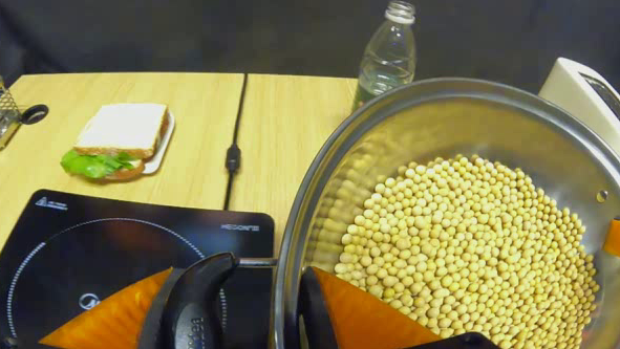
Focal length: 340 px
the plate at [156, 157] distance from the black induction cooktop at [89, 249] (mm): 172
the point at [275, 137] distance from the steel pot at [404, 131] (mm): 268
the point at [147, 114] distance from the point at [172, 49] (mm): 242
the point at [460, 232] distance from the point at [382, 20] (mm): 491
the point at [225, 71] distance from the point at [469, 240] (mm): 557
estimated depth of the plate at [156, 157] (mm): 374
